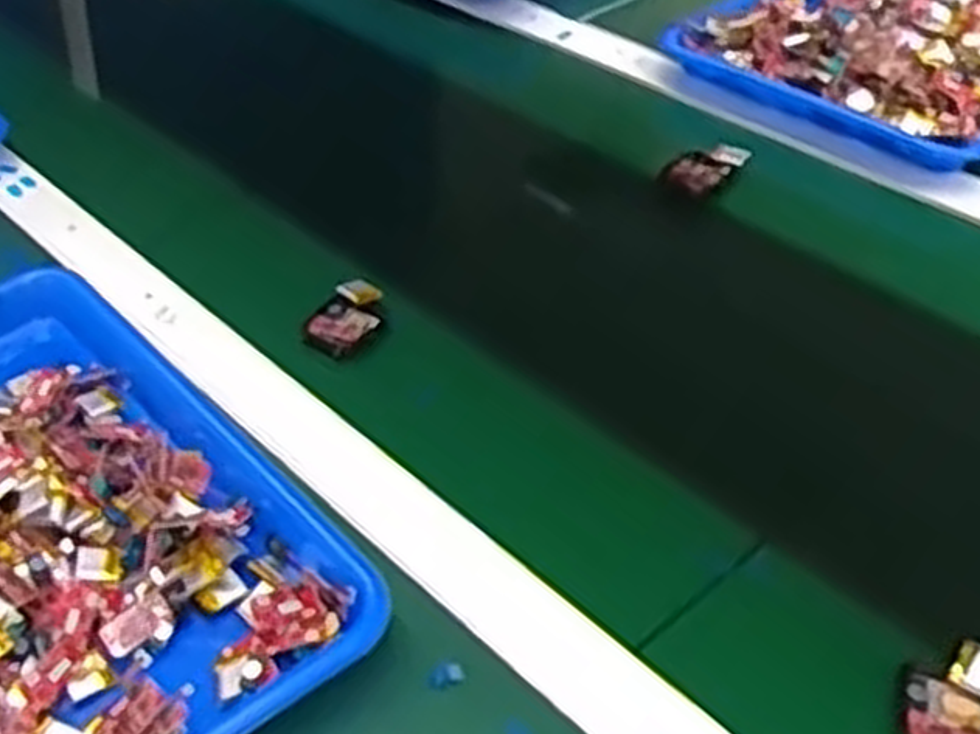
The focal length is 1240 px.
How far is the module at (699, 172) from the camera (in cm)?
81.4
